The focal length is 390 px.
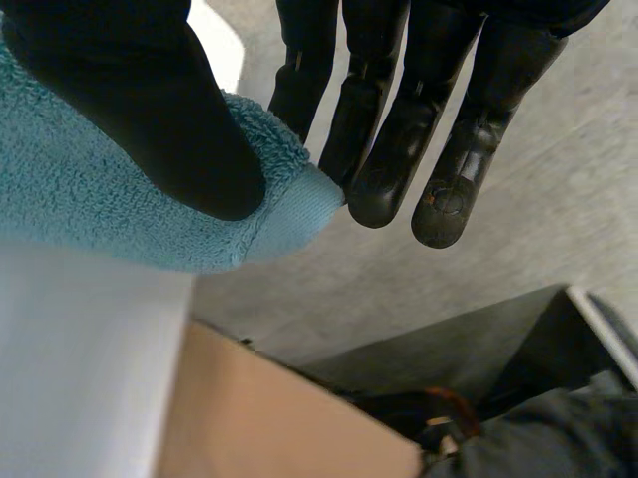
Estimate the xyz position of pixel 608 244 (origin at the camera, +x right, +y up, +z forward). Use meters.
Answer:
(0.680, -0.020, 0.902)

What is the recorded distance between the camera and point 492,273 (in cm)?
95.0

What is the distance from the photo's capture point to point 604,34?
0.604 m

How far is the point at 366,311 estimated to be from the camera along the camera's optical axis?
3.356 ft

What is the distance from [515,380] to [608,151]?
775mm

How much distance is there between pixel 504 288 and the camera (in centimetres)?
98.9

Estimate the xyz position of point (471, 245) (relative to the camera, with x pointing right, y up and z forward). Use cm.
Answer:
(35.2, -2.2, 88.6)

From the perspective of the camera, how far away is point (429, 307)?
1026 millimetres

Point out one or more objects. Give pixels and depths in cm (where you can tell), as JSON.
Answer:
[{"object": "towel", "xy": [289, 214]}, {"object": "brown panel", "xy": [270, 417]}, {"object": "dark container", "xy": [538, 338], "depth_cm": 108.8}]

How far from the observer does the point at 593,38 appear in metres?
0.608

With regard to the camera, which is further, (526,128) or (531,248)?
(531,248)

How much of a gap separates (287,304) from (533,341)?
2.318ft

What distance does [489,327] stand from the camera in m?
1.091

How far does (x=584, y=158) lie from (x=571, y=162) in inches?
0.92

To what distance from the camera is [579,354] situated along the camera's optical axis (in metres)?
1.046

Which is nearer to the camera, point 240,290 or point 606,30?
point 606,30

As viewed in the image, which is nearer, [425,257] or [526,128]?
[526,128]

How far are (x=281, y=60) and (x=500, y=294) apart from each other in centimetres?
78.1
